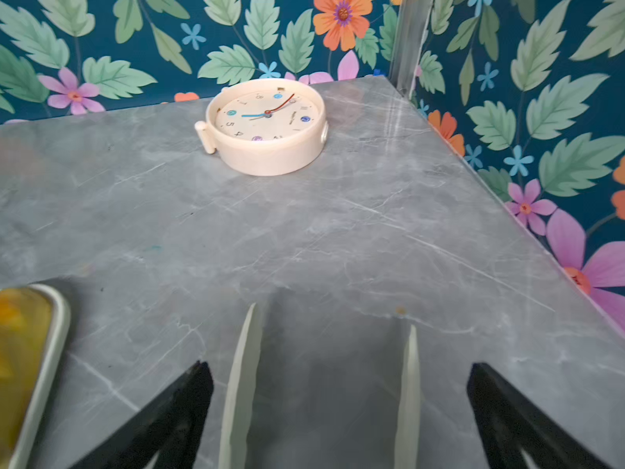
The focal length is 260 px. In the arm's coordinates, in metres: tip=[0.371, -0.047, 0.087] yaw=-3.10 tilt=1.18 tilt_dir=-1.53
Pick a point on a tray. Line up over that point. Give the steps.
Tray: pixel (61, 319)
Spot straight below the gripper: (336, 412)
Offset right in the picture ~ -0.174 m
Offset up in the picture ~ 0.046 m
Picture right, in the arm's axes = (cos(yaw), sin(yaw)) = (cos(-3.10), sin(-3.10)) = (-0.999, -0.042)
Picture up, in the arm's axes = (-sin(yaw), cos(yaw)) = (0.042, -0.999)
Move = offset right * picture right + offset up * picture up = -0.174 * (-0.999, -0.042) + 0.046 * (0.042, -0.999) = (0.176, -0.039) m
Target = tip + move = (0.371, -0.047) + (0.176, -0.039) = (0.547, -0.086) m
Length of the move = sqrt(0.176**2 + (-0.039)**2) = 0.180 m
Lined up to begin with (within 0.02 m)? 0.180 >= 0.02, so no
